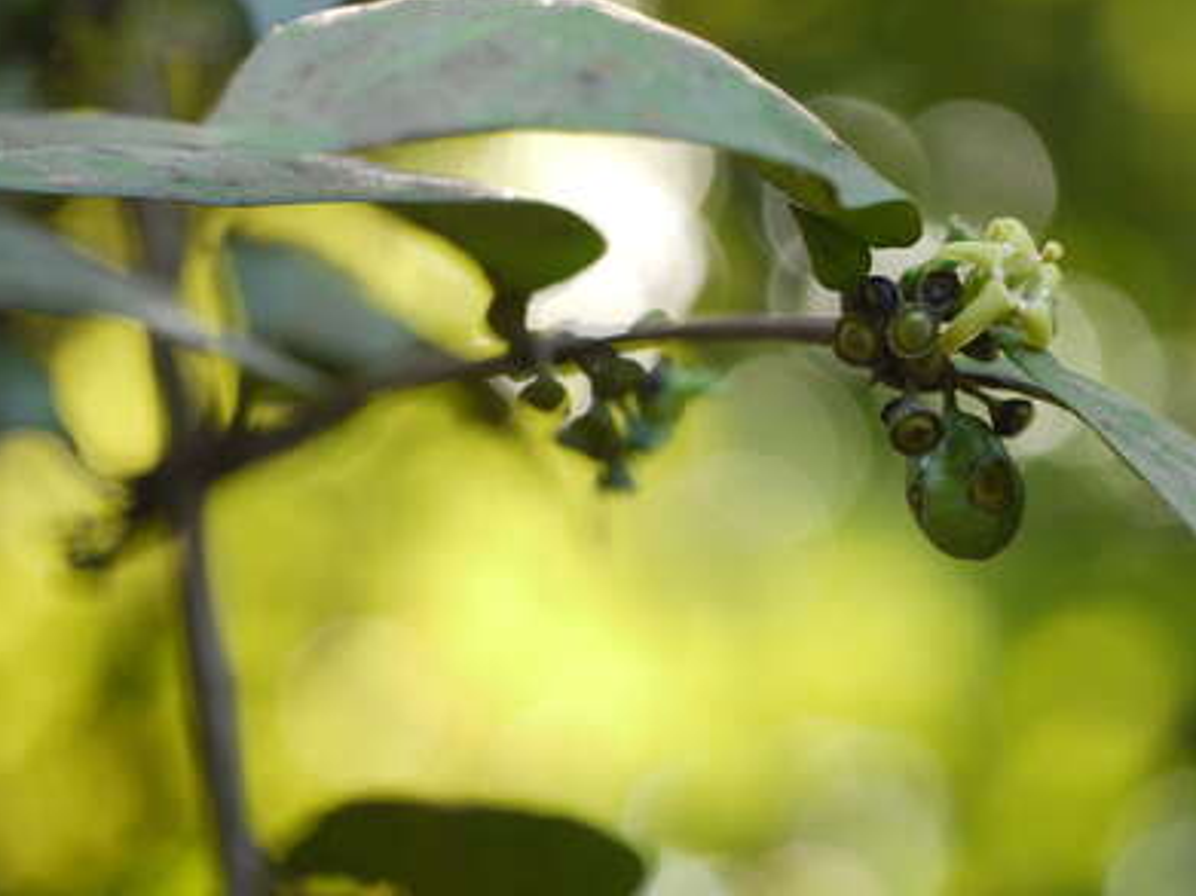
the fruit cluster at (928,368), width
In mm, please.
13 mm
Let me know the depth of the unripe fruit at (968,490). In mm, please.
168 mm
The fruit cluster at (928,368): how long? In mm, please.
19 mm
